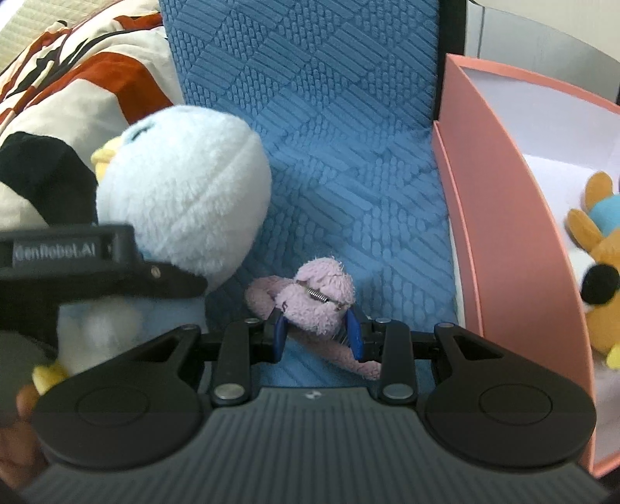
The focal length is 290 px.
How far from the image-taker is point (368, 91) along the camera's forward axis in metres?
0.317

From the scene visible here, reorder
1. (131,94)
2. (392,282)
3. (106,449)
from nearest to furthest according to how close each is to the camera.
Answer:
(106,449) → (392,282) → (131,94)

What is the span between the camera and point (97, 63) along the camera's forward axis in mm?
283

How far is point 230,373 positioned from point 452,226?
23.1cm

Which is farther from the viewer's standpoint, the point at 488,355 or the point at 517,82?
the point at 517,82

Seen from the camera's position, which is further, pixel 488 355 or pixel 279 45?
pixel 279 45

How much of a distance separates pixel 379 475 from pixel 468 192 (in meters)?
0.215

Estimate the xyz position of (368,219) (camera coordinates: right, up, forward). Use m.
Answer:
(0.048, 0.023, 0.256)

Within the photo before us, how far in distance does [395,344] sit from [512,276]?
3.72 inches

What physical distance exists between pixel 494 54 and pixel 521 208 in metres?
1.071

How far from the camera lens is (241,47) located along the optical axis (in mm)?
299

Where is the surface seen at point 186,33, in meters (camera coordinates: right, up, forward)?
(-0.168, 0.280, 0.281)

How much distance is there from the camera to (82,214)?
0.805 feet

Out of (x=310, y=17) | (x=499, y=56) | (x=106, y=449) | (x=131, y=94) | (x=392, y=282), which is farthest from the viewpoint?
(x=499, y=56)

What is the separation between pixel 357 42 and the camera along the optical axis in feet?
0.894

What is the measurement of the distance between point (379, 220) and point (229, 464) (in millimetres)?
236

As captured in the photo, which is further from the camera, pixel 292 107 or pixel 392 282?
pixel 292 107

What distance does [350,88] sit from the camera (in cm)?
32.0

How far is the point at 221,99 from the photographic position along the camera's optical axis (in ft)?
1.149

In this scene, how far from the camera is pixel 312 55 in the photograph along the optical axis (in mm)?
299

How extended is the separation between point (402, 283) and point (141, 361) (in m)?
0.191

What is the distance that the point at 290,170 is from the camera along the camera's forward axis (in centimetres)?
30.8

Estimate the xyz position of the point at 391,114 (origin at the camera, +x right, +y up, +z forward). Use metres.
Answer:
(0.096, 0.162, 0.328)
